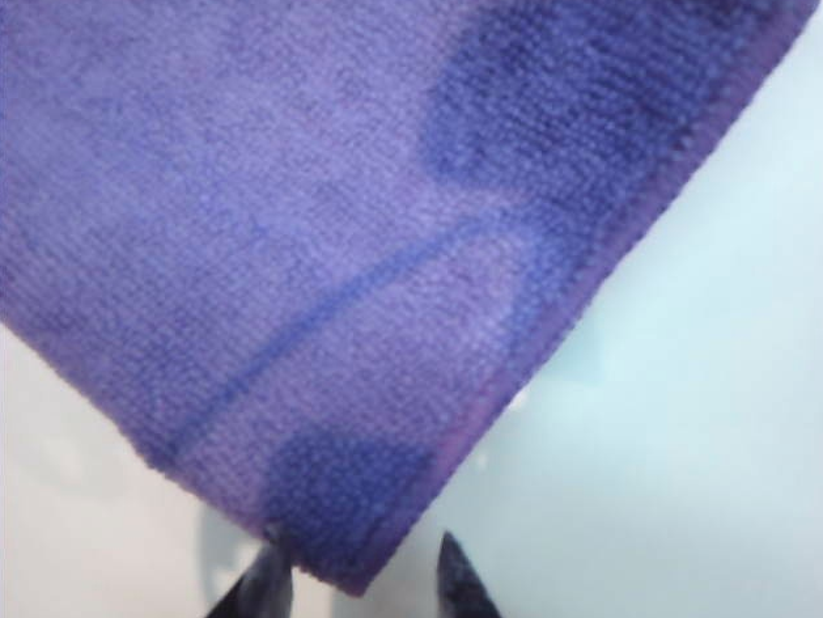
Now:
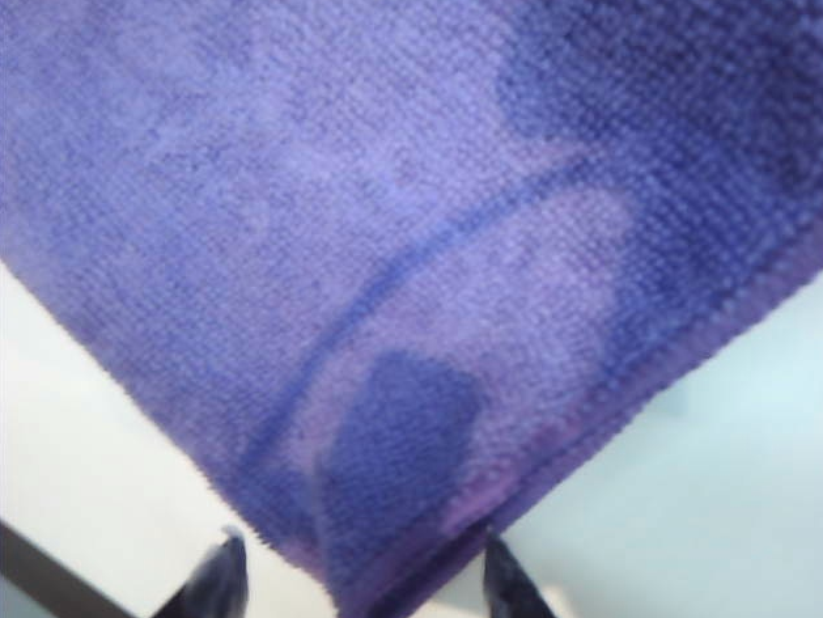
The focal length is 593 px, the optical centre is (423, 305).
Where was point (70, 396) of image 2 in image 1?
out of view
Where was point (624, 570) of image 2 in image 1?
out of view
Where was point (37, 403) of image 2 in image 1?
out of view
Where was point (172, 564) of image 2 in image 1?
out of view
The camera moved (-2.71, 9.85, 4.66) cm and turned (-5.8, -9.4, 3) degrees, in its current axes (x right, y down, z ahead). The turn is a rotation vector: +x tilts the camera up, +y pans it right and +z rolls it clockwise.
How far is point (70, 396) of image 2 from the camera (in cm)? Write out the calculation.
Match in image 1: out of view, so can't triangulate
Depth by eye ≈ 17.2 cm
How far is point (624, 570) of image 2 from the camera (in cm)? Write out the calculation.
Match in image 1: out of view, so can't triangulate
Depth by eye ≈ 12.5 cm
